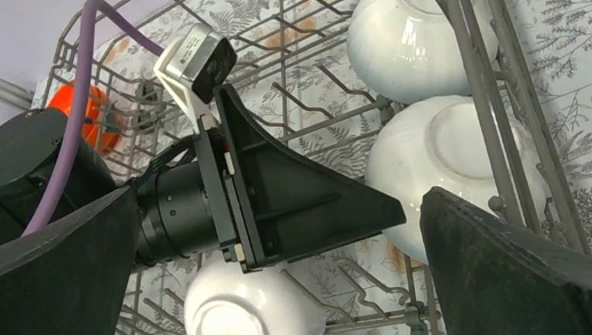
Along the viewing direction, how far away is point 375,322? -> 0.387 metres
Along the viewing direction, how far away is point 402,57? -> 0.354 metres
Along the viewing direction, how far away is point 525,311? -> 0.089 metres
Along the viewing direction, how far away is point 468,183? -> 0.285 metres
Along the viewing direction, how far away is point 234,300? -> 0.355 metres
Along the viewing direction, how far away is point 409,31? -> 0.347 metres
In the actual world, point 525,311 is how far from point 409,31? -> 0.289 metres
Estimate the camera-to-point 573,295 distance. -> 0.075 metres
